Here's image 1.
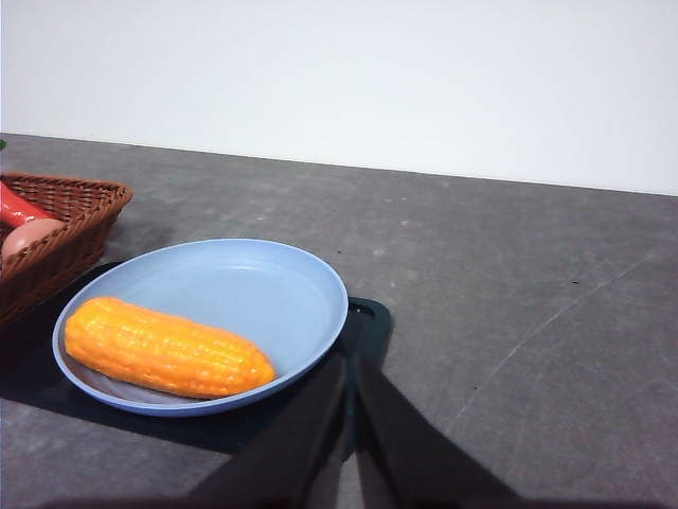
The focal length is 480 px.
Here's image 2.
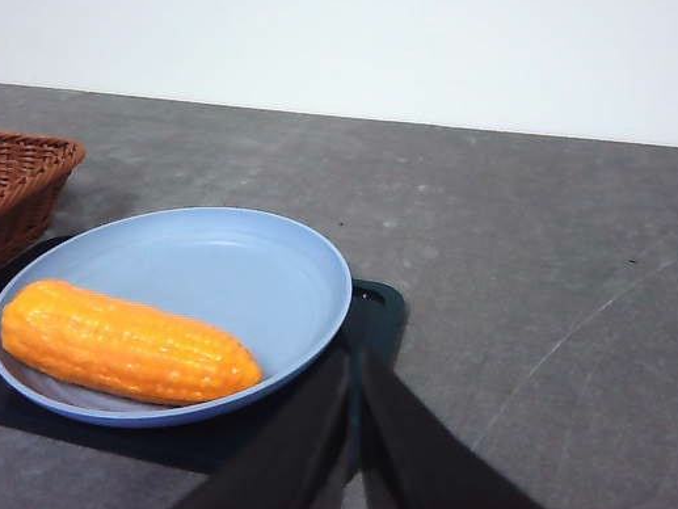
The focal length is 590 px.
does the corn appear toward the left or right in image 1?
Left
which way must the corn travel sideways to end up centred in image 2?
Right
